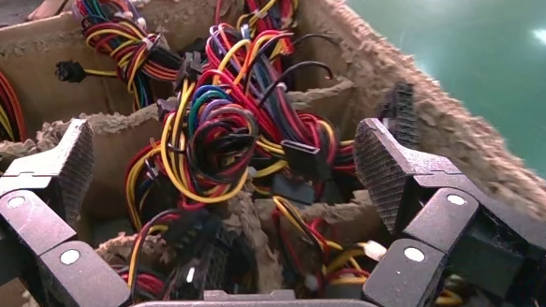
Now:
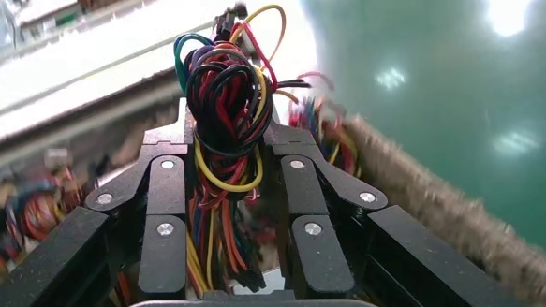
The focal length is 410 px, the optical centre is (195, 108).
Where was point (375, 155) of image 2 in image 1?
[316, 5]
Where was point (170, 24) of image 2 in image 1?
out of view
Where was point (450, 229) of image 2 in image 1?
[377, 79]
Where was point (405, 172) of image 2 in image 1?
[345, 22]
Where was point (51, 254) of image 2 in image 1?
on the gripper
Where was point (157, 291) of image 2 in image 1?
on the gripper
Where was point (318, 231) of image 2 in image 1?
on the gripper
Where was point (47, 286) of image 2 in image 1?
on the gripper
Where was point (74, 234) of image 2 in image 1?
on the gripper
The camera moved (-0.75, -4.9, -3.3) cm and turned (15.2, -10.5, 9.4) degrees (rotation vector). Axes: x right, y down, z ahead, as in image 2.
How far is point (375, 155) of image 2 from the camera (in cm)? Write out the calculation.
Match in image 1: (316, 5)
Lens distortion: small
Without the rotation = (316, 5) rotated by (-15.2, 10.5, -9.4) degrees = (386, 87)
Disparity in y = 87 - 155 = -68 px
Pixels from centre = 87 - 108 = -21 px
Depth = (focal length * move down - pixels from centre * move ahead) / disparity = (410 * (-4.9) - (-21) * (-3.3)) / (-68) = (-2009 - 69.3) / (-68) = -2078.3 / (-68) = 30.6 cm
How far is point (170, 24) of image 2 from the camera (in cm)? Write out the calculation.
Match in image 1: out of view, so can't triangulate
Depth by eye ≈ 109.1 cm
